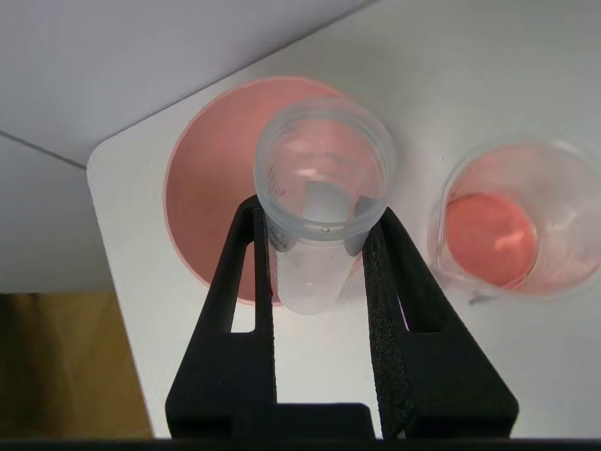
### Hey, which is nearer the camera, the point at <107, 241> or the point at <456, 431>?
The point at <456, 431>.

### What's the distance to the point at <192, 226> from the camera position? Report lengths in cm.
28.9 centimeters.

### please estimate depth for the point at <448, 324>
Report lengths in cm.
8.0 centimeters.

